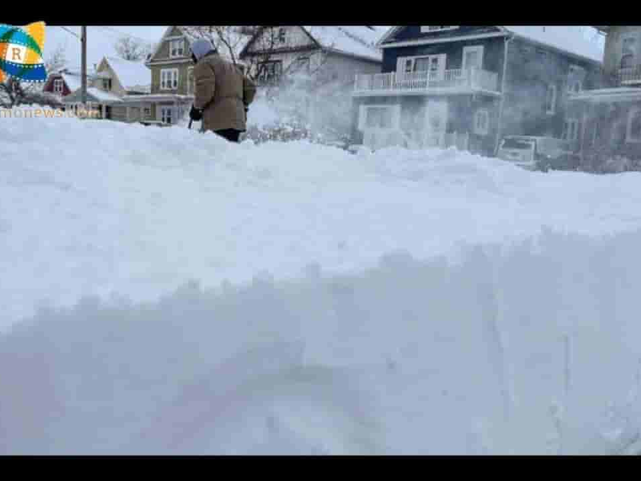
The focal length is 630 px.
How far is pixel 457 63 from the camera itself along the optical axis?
24.5 metres

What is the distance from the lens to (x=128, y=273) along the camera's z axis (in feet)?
6.72

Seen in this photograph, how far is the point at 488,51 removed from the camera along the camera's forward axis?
23.4 meters

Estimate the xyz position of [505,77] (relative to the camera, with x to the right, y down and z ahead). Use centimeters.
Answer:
(679, -600, 2331)

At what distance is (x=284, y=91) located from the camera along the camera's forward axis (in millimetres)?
28588

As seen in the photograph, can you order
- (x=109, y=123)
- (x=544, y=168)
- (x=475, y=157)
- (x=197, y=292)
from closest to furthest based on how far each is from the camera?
(x=197, y=292) → (x=109, y=123) → (x=475, y=157) → (x=544, y=168)

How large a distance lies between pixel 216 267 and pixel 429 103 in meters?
23.8

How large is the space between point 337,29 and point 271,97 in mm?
6628

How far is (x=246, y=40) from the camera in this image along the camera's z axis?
30.4 m

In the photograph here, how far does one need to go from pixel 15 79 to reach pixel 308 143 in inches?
1376

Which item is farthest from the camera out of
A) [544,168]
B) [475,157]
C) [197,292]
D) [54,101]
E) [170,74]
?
[54,101]

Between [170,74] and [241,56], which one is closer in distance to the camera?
[241,56]

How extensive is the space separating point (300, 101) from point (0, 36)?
49.3 feet

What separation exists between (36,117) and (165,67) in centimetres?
3558

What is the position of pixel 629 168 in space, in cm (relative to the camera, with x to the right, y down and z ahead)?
(826, -193, 1697)

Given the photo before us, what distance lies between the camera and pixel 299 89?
95.4 ft

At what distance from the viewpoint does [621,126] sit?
67.8 ft

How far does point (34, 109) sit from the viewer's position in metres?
5.30

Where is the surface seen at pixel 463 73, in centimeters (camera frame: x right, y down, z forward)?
(537, -630, 2386)

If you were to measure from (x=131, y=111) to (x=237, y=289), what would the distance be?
40843mm

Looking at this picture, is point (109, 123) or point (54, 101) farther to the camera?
point (54, 101)

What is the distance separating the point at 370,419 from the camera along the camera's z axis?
1.99 meters

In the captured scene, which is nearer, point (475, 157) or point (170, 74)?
point (475, 157)
